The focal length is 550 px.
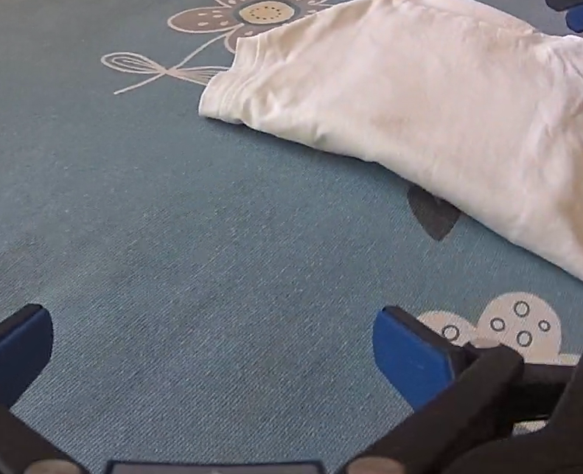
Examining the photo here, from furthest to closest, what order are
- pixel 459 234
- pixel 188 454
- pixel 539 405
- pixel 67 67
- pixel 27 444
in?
pixel 67 67
pixel 459 234
pixel 188 454
pixel 539 405
pixel 27 444

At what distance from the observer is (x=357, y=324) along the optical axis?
248 millimetres

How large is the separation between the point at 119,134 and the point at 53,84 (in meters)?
0.086

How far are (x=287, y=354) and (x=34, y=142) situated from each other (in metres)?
0.207

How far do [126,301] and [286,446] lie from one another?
0.098 metres

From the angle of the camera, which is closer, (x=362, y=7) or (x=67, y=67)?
(x=67, y=67)

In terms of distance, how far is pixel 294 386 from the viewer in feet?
0.739

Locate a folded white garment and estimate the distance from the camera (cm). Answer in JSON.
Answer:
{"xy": [441, 99], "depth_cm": 34.1}

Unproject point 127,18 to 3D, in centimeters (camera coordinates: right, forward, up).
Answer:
(-13.9, 43.5, 18.9)

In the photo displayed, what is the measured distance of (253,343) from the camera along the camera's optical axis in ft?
0.776

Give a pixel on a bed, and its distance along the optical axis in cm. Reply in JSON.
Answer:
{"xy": [88, 158], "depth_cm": 30.7}

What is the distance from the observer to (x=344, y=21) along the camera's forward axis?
16.21 inches

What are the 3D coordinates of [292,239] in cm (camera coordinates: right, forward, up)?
(0.1, 27.8, -0.2)

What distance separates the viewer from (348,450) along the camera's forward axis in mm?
208

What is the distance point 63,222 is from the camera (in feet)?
0.890

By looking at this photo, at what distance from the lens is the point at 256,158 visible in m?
0.318

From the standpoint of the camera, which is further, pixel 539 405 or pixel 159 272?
pixel 159 272

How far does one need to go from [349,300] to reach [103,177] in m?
0.153

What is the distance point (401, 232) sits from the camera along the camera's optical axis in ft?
0.941
